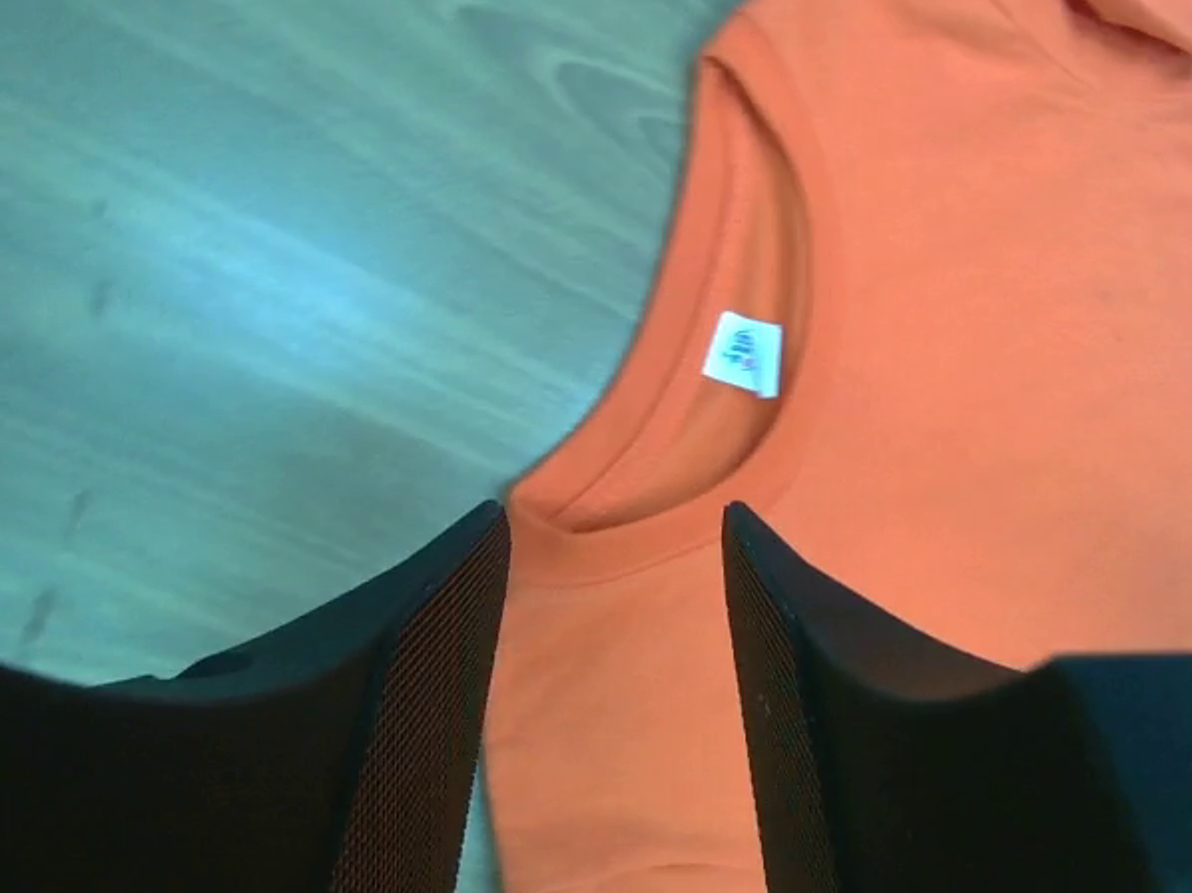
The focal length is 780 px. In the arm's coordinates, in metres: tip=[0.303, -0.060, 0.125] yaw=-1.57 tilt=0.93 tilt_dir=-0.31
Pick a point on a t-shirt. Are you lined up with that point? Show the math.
T-shirt: at (967, 176)
Spot straight below the gripper: (494, 469)
Offset right in the image ≈ 0.197 m
Offset up in the image ≈ 0.116 m
Image right, in the arm's axes = (cos(yaw), sin(yaw)) = (cos(-1.57), sin(-1.57)) = (0.001, -1.000)
Image up, in the arm's axes = (-sin(yaw), cos(yaw)) = (1.000, 0.001)
Move = offset right × image right + offset up × image up = 0.197 × (0.001, -1.000) + 0.116 × (1.000, 0.001) = (0.116, -0.197) m
Target = tip + move = (0.303, -0.060) + (0.116, -0.197) = (0.419, -0.257) m
Distance to move = √(0.116² + (-0.197)²) = 0.229 m
Lined up (within 0.02 m)? 0.229 ≥ 0.02, so no
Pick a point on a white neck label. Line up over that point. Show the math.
White neck label: at (742, 359)
Spot straight below the gripper: (494, 469)
Offset right in the image ≈ 0.091 m
Offset up in the image ≈ 0.038 m
Image right, in the arm's axes = (cos(yaw), sin(yaw)) = (cos(-1.57), sin(-1.57)) = (0.001, -1.000)
Image up, in the arm's axes = (-sin(yaw), cos(yaw)) = (1.000, 0.001)
Move = offset right × image right + offset up × image up = 0.091 × (0.001, -1.000) + 0.038 × (1.000, 0.001) = (0.038, -0.091) m
Target = tip + move = (0.303, -0.060) + (0.038, -0.091) = (0.341, -0.151) m
Distance to move = √(0.038² + (-0.091)²) = 0.099 m
Already lined up (within 0.02 m)? 0.099 ≥ 0.02, so no
